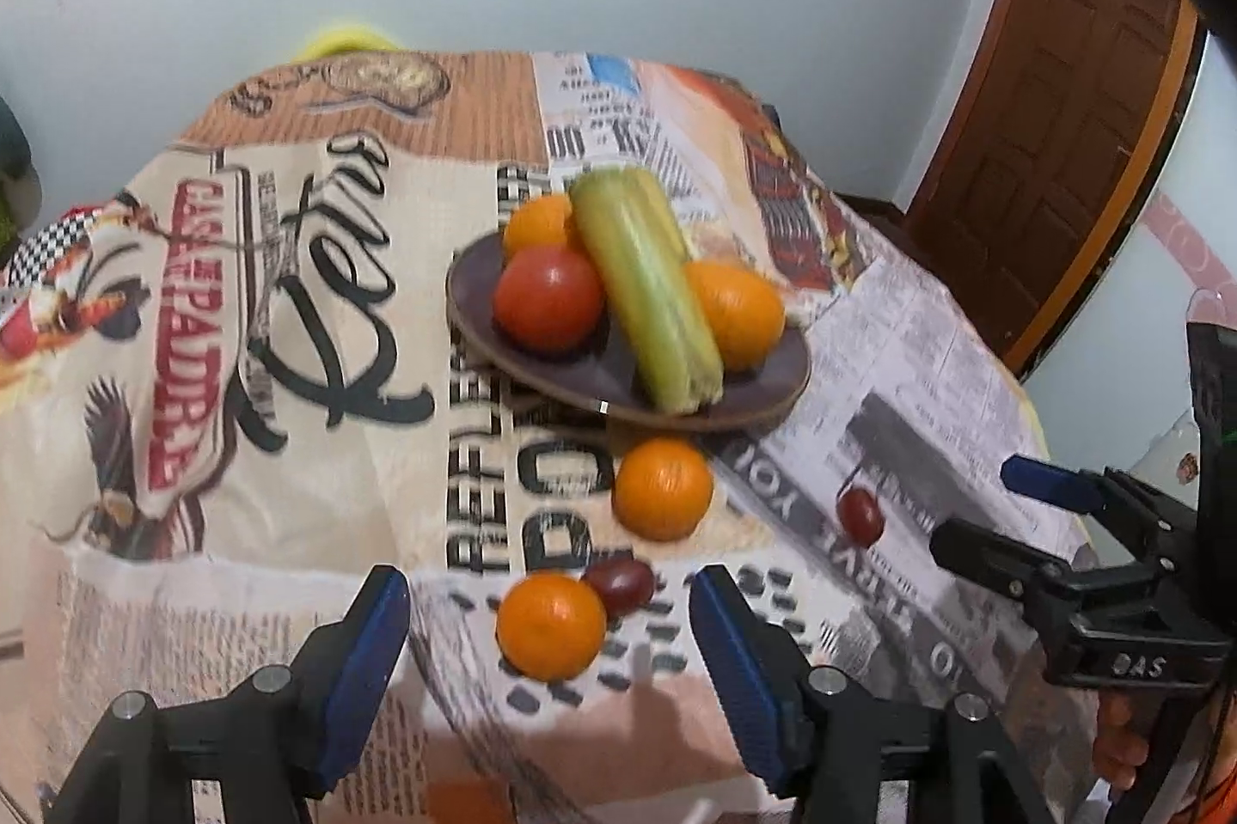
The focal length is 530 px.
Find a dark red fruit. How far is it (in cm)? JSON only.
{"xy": [621, 583], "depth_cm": 17.3}
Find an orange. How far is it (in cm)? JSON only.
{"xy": [551, 625], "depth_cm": 15.0}
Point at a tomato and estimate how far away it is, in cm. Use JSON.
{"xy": [548, 297], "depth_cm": 21.1}
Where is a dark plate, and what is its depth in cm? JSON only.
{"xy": [576, 383], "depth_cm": 22.3}
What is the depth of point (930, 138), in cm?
146.9
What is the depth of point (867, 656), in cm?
17.0
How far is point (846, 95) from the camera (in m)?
1.32
